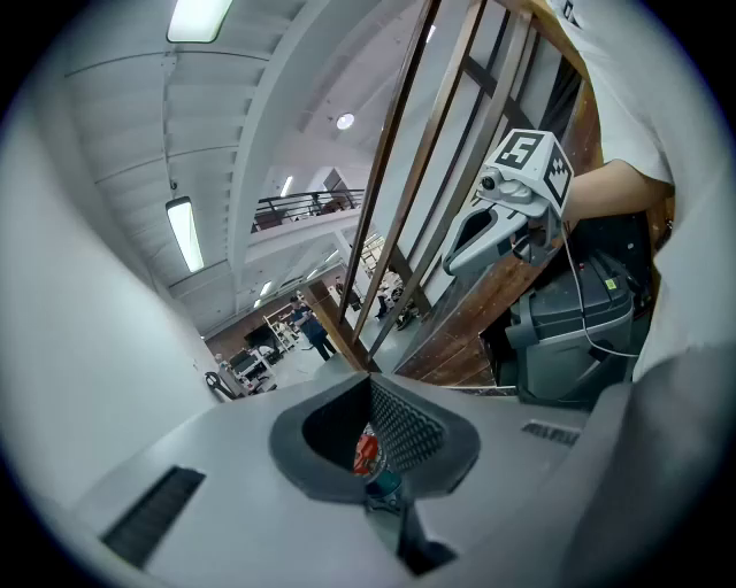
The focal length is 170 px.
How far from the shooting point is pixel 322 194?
183.78 inches

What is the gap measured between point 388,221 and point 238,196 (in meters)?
1.79

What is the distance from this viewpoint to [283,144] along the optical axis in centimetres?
332.8

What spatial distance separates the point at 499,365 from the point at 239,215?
9.065ft

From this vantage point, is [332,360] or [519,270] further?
[332,360]

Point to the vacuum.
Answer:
(365, 453)

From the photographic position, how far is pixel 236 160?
42.79 inches

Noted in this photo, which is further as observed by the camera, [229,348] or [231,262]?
[229,348]

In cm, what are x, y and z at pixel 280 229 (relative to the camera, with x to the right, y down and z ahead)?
(-174.7, -123.2, 314.4)

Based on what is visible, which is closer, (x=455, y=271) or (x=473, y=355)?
(x=455, y=271)

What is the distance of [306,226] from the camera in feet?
11.73

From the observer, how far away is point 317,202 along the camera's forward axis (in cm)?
435.9

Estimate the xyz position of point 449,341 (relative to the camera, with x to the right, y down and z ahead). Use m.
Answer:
(0.497, 0.313, 0.983)

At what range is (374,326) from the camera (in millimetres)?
3667

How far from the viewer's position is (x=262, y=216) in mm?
3292

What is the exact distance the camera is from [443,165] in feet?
5.22

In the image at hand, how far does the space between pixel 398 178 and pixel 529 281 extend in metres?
1.96

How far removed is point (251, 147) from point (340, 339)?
1.71m
